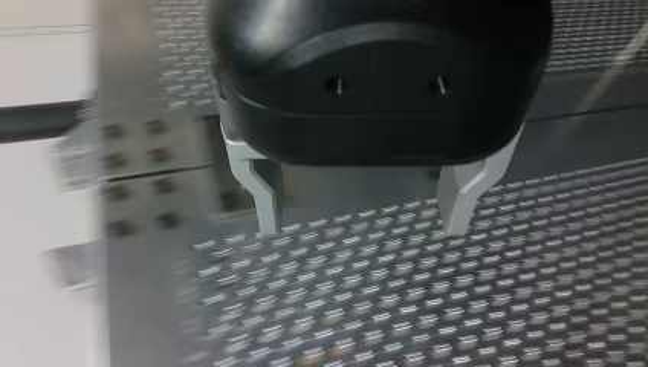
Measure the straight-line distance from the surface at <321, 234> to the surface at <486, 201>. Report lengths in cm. Close to 14.6 centimetres.
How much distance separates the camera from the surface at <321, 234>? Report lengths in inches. 13.1 inches, roughly.
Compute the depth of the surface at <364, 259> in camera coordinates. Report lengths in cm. The surface at <364, 259> sits about 32.7 centimetres away.
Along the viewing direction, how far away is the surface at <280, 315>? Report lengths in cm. Looks like 29.0 centimetres.
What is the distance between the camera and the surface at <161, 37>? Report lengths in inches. Depth: 17.2 inches.
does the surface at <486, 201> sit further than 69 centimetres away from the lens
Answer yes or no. No
